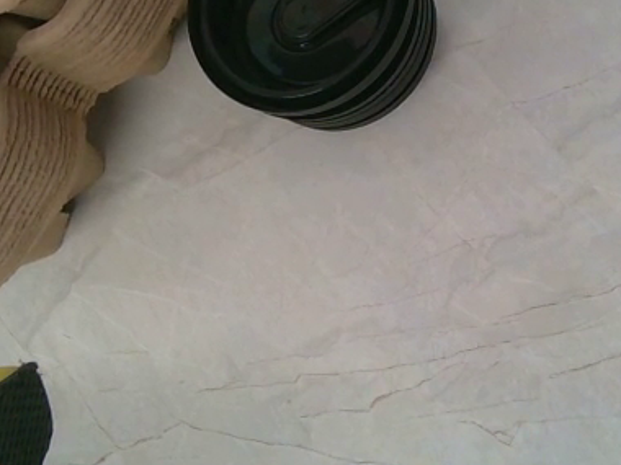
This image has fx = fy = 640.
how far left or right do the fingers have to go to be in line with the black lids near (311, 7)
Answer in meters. Left by 0.018 m
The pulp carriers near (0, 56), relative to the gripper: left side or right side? Left
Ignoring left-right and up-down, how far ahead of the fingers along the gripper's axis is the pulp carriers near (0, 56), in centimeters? 17.4 cm
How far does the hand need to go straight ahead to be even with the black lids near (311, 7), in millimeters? 186 mm
